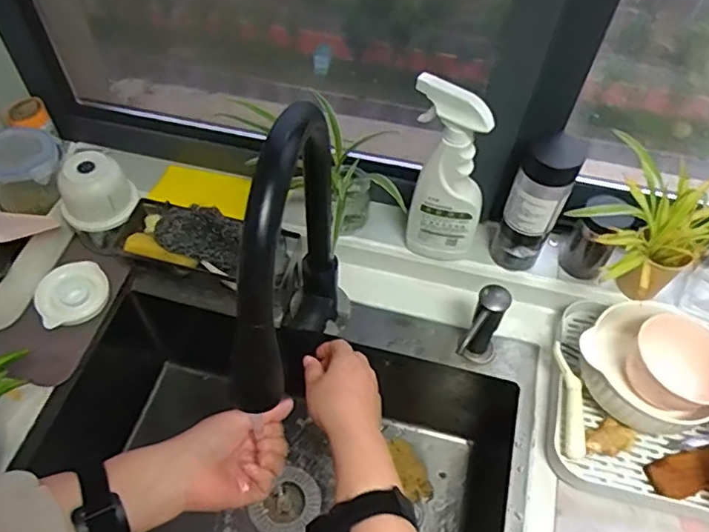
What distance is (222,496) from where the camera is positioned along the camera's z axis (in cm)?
47.8

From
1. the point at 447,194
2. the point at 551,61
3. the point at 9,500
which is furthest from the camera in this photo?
the point at 447,194

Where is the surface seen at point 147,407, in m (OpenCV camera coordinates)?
(-0.330, 0.225, 0.884)

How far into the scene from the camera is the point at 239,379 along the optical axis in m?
0.459

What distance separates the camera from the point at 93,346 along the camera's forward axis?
2.414 ft

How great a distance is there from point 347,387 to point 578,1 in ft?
1.411

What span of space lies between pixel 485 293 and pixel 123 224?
1.588 feet

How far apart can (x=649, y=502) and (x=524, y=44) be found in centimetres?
52.4

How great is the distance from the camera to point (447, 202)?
72.0cm

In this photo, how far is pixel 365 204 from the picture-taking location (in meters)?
0.819

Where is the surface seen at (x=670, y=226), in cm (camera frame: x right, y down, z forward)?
(36.8, -4.4, 69.3)

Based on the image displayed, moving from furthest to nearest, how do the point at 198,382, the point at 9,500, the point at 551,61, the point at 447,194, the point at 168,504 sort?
the point at 198,382, the point at 447,194, the point at 551,61, the point at 168,504, the point at 9,500

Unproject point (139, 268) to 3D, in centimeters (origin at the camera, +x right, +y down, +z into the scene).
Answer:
(-29.5, 0.4, 77.9)

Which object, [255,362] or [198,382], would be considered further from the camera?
[198,382]

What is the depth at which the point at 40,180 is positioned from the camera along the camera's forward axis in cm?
74.2

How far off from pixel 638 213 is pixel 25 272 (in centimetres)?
78.3

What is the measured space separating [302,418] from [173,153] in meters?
0.461

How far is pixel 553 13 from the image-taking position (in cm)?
59.8

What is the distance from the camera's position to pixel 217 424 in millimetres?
497

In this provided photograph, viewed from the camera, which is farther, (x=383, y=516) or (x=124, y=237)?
(x=124, y=237)

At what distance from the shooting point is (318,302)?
0.720 metres

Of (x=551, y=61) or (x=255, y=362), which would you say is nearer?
(x=255, y=362)

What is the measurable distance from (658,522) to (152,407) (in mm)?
709
